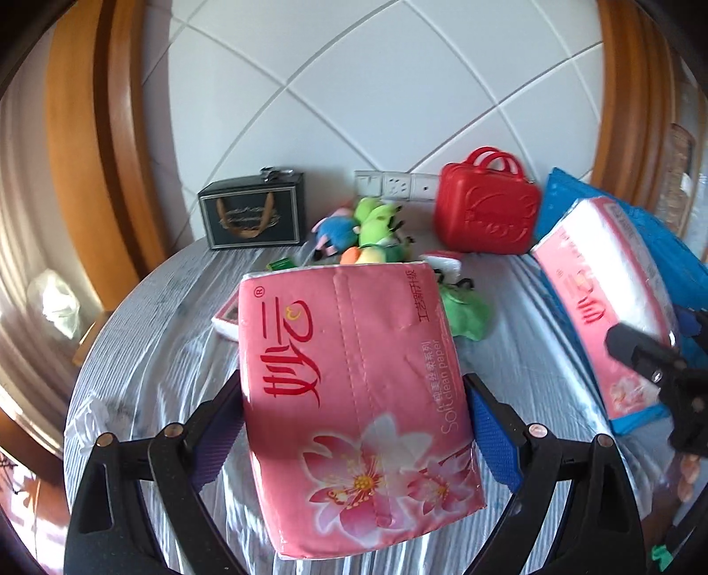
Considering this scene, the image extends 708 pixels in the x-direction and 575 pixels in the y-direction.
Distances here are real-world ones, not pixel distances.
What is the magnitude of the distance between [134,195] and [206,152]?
249mm

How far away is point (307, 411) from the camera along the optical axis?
87 mm

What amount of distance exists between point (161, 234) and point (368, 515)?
0.883 meters

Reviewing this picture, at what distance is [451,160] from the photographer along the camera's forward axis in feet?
2.193

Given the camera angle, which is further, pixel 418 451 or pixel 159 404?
pixel 159 404

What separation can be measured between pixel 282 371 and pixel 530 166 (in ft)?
3.065

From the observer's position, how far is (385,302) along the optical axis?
104 mm

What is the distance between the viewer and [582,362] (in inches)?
15.20

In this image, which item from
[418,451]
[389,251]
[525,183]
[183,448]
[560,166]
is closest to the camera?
[183,448]

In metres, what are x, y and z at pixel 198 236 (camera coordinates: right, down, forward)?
(-0.501, -0.205, 0.769)

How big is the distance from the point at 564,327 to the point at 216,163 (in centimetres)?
97.6

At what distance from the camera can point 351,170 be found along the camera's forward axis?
686 millimetres

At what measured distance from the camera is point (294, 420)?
8.6cm

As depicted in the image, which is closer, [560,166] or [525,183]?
[525,183]

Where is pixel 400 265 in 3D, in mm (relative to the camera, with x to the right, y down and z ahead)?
(20, -14, 111)

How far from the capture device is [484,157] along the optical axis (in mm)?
604

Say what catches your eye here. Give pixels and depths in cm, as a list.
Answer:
- flowered pack [354, 398]: 8.9 cm

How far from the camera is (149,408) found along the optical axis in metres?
0.322
